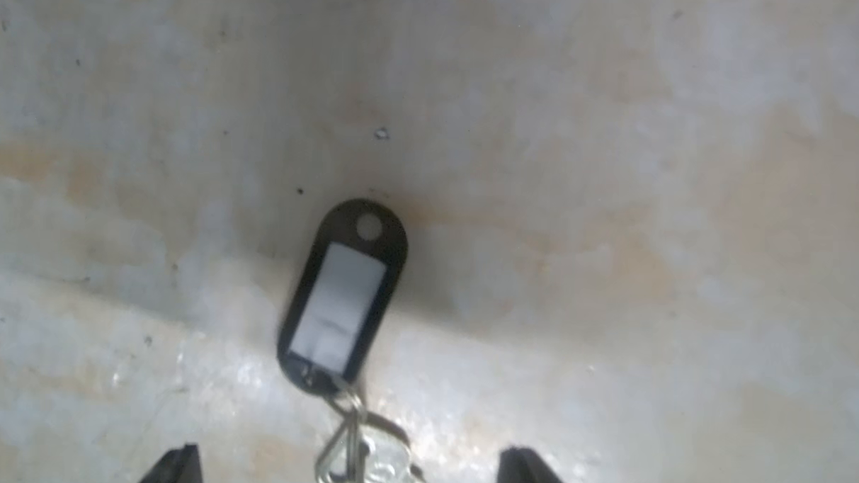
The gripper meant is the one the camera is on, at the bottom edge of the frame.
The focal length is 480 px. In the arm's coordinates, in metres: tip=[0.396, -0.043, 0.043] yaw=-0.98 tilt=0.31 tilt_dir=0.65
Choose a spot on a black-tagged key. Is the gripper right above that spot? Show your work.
Black-tagged key: at (343, 290)
Spot straight below the gripper: (367, 391)
Offset right in the picture ≈ -0.005 m
Offset up in the picture ≈ 0.026 m
Picture right, in the arm's axes = (cos(yaw), sin(yaw)) = (cos(-0.98), sin(-0.98)) = (0.557, -0.830)
Picture up, in the arm's axes = (-sin(yaw), cos(yaw)) = (0.830, 0.557)
Move = offset right × picture right + offset up × picture up = -0.005 × (0.557, -0.830) + 0.026 × (0.830, 0.557) = (0.019, 0.019) m
New position = tip + move = (0.396, -0.043) + (0.019, 0.019) = (0.415, -0.024) m
Distance to move = √(0.019² + 0.019²) = 0.027 m
Lined up (within 0.02 m)? 0.027 ≥ 0.02, so no
